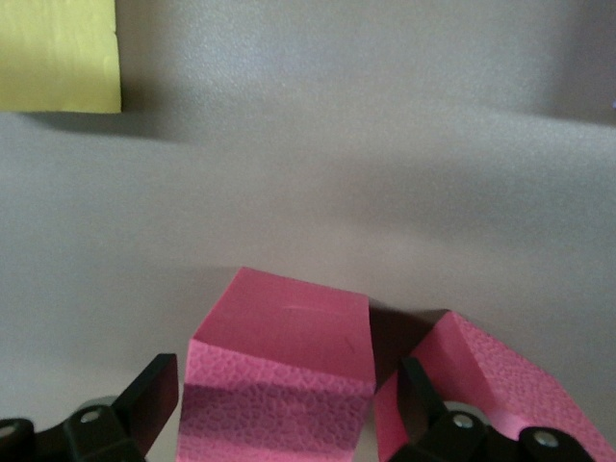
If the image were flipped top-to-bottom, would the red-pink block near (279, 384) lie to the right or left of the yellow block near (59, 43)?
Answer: right
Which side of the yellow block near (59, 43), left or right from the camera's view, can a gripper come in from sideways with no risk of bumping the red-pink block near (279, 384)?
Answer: left
